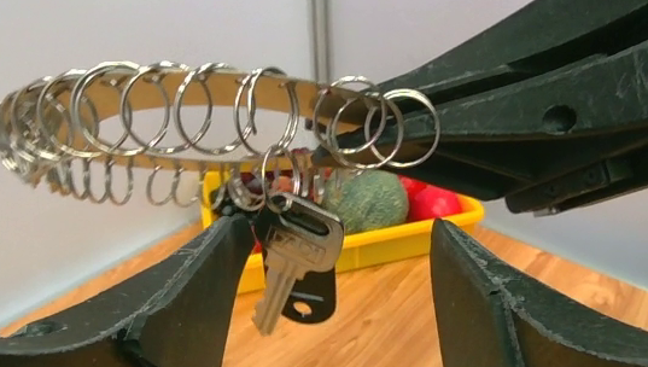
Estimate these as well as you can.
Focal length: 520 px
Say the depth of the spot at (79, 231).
approx. 71.0 centimetres
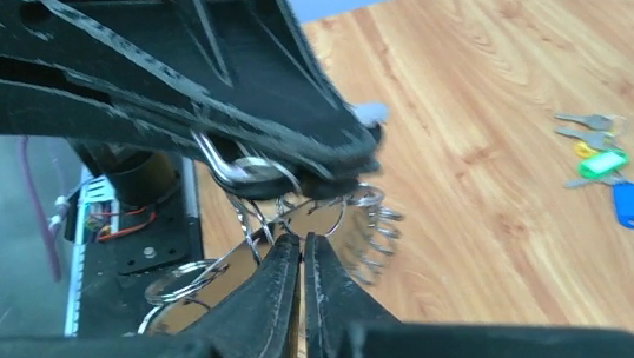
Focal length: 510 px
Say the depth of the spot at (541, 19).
approx. 63.7 centimetres
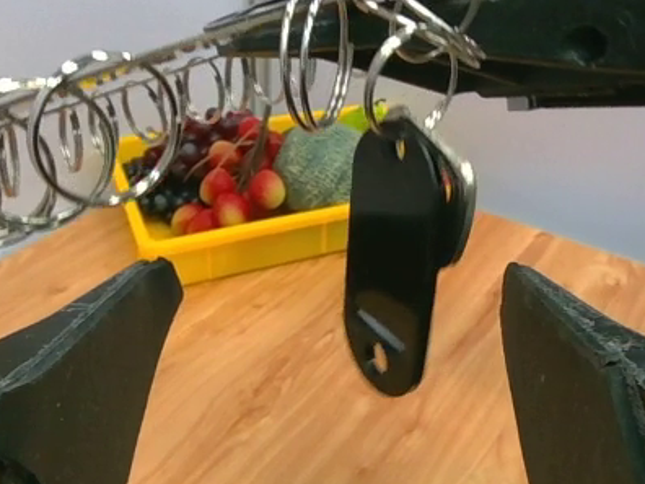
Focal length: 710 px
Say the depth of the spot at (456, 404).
approx. 58.8 centimetres
